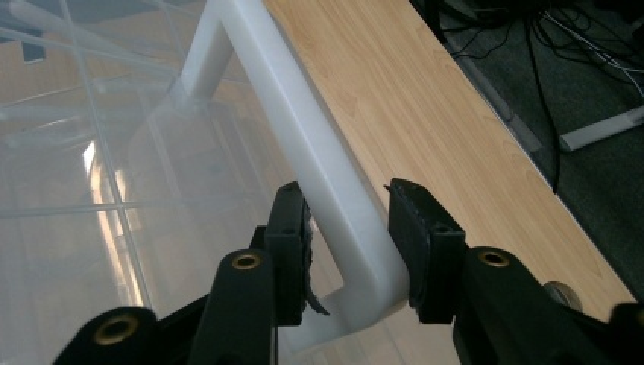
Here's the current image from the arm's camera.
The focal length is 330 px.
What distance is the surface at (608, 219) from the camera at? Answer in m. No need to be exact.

approximately 1.15m

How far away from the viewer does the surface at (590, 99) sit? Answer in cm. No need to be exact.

approximately 136cm

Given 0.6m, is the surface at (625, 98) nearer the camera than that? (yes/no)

no

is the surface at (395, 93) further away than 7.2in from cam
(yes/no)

yes

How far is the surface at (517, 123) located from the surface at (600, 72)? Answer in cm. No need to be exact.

approximately 55cm

